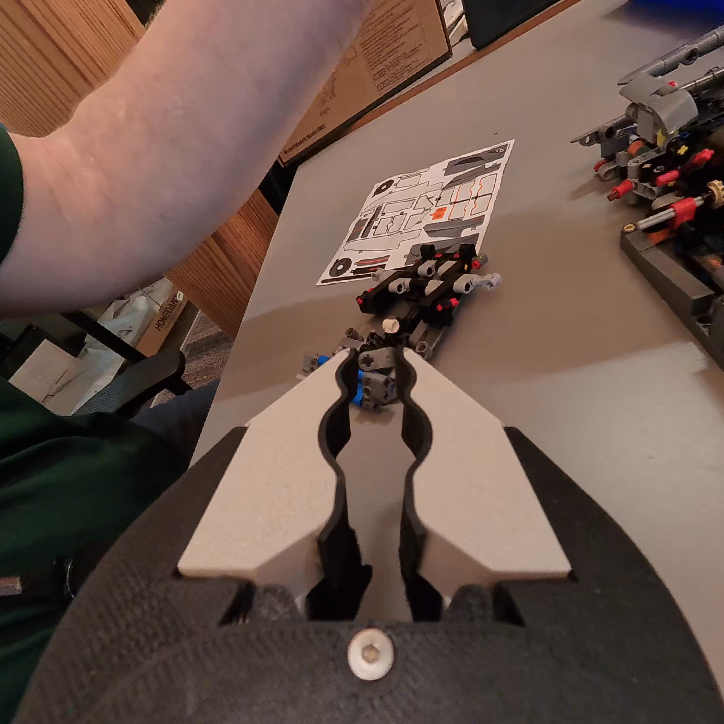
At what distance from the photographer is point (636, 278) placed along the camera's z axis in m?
0.200

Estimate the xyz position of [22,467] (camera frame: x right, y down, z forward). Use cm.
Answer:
(-20.5, 6.5, 23.6)

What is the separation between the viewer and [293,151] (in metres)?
0.609

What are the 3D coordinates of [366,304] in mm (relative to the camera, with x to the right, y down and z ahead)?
(3, -38, 265)

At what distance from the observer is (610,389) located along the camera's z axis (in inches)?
6.69

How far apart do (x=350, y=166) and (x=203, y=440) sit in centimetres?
39.2

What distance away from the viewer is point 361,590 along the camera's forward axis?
0.167m

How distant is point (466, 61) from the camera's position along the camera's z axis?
53.1cm

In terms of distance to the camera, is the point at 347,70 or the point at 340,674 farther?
the point at 347,70

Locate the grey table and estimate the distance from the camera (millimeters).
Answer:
(612, 451), 154 millimeters

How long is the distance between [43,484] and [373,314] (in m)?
0.232

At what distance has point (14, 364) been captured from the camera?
2.131 meters

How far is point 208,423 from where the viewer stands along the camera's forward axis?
0.307m

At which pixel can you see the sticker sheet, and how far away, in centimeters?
(419,207), 36.1 centimeters

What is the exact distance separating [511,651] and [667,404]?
0.154m

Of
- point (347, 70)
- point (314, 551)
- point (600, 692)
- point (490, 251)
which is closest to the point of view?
point (600, 692)

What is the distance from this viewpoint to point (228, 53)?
21.4 centimetres

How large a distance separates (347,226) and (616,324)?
0.938 ft
